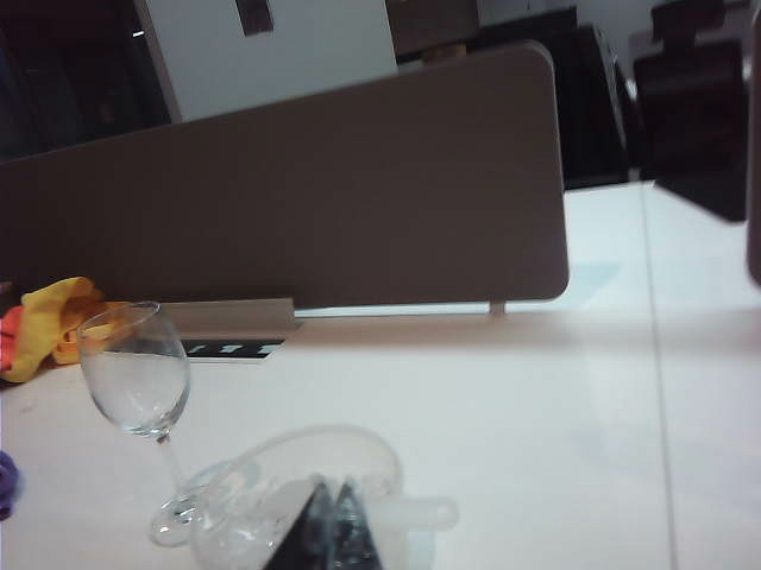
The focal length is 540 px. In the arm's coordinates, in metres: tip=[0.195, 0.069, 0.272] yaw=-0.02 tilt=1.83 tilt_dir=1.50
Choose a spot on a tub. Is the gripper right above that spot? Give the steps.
Tub: at (249, 476)
Where the gripper would land: below the image
Error right in the image ≈ -0.148 m
Error up in the image ≈ 0.297 m
Image right, in the arm's axes = (cos(yaw), sin(yaw)) = (cos(-0.02), sin(-0.02)) = (1.000, -0.020)
Image up, in the arm's axes = (-sin(yaw), cos(yaw)) = (0.020, 1.000)
Move = error right × image right + error up × image up = -0.148 × (1.000, -0.020) + 0.297 × (0.020, 1.000) = (-0.142, 0.300) m
Goal = tip + move = (0.195, 0.069) + (-0.142, 0.300) = (0.053, 0.369) m
Length of the move = √((-0.142)² + 0.300²) = 0.332 m
Lined up (within 0.02 m)? 0.332 ≥ 0.02, so no
